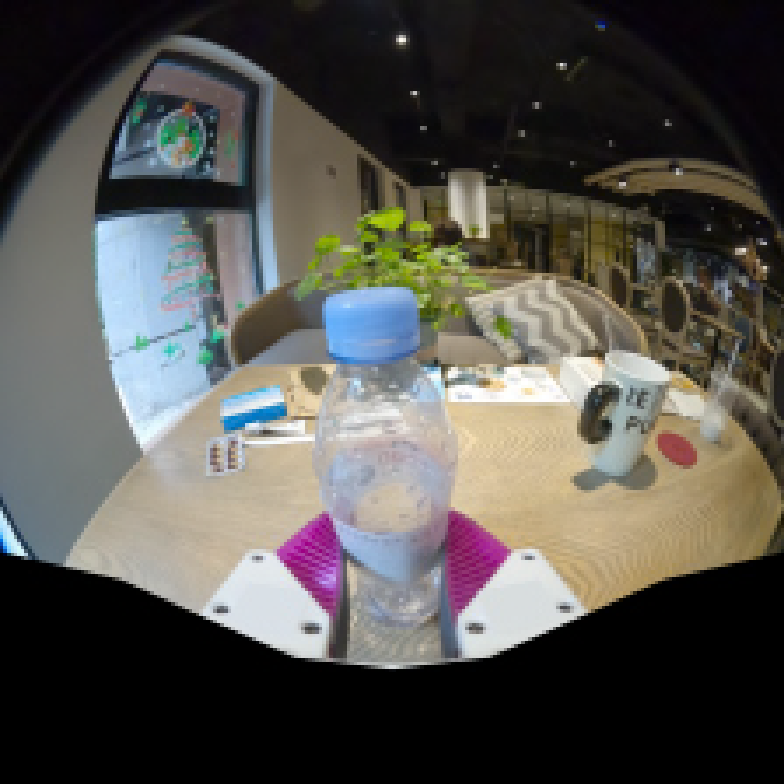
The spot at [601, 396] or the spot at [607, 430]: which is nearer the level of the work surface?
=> the spot at [607, 430]
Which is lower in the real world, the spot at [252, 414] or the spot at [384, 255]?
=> the spot at [252, 414]
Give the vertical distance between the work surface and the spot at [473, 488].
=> 0.0 centimetres
